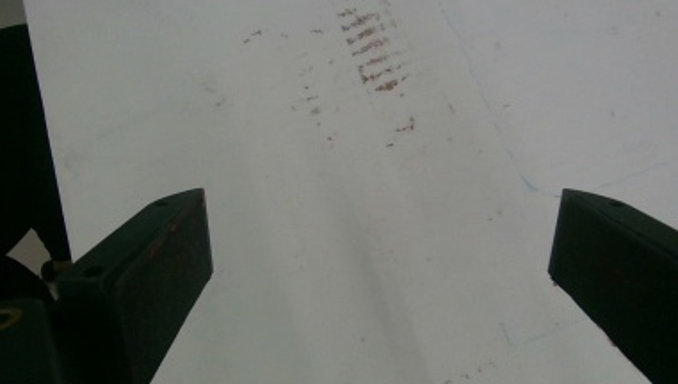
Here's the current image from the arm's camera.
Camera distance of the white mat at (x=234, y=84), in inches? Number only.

10.9

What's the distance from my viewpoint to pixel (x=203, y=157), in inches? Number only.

10.5

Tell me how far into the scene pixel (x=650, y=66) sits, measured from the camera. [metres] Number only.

0.276

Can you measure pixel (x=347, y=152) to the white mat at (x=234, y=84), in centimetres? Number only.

9.6

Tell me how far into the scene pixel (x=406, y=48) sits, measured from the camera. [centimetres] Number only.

28.0

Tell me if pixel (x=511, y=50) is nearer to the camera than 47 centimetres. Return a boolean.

true

